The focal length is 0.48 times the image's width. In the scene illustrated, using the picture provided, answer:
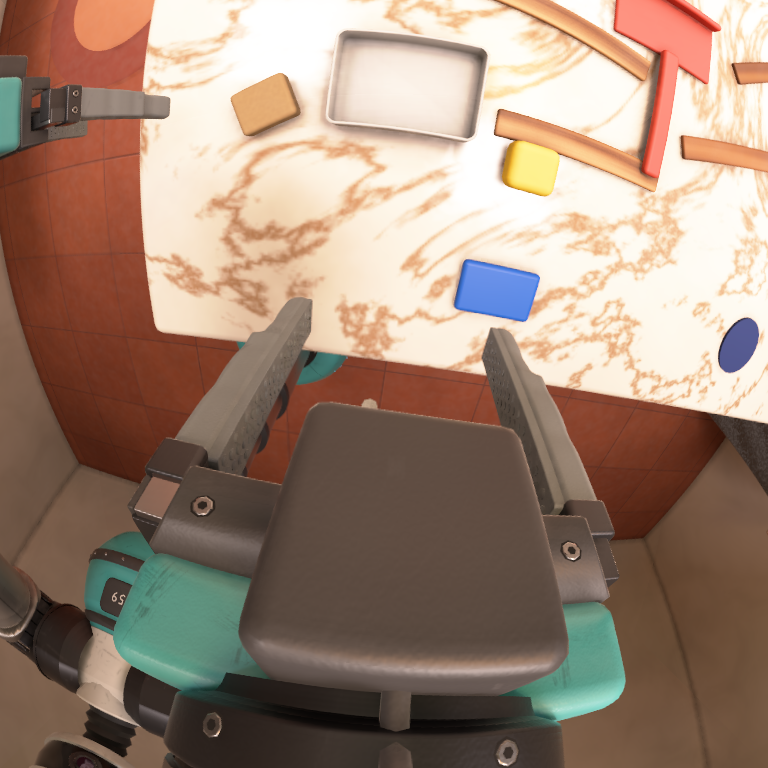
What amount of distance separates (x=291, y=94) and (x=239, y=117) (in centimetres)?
5.6

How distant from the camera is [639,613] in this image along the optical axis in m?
1.71

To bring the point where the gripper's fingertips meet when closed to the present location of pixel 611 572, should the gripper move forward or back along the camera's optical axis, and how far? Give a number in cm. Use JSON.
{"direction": "back", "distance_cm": 10.2}

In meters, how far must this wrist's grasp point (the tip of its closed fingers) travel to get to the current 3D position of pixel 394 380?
1.36

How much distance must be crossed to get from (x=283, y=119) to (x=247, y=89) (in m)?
0.05

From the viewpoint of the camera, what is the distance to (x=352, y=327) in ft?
1.41

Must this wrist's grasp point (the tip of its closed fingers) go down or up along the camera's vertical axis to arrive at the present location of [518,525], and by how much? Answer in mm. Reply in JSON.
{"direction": "down", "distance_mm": 41}

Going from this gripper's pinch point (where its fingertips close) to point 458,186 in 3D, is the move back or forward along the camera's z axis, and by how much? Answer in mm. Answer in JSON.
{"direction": "forward", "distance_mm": 164}

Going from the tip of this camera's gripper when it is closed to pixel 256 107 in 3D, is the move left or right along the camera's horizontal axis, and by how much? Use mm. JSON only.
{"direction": "left", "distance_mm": 130}

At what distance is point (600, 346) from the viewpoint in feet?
1.38

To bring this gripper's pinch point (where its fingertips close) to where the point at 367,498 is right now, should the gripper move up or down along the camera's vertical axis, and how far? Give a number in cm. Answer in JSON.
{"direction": "down", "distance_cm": 3.8}

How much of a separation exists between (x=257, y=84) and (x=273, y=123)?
0.152 feet

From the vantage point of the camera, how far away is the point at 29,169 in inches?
37.45

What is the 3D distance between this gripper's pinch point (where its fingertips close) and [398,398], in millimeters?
1417

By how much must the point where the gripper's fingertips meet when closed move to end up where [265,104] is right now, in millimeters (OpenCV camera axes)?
(-120, -242, 103)

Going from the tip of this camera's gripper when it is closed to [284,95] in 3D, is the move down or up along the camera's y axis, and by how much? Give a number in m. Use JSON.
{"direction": "up", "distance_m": 0.246}

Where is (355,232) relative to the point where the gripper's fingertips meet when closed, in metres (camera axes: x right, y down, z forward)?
(-0.037, -0.133, 0.198)

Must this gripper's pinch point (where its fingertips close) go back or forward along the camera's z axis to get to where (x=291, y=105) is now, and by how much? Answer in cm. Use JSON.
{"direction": "forward", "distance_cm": 10.5}

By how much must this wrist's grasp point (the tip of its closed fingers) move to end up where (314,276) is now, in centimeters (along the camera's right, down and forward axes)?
(-8.5, -9.4, 22.8)

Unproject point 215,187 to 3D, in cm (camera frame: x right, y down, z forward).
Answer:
(-18.5, -21.6, 33.6)
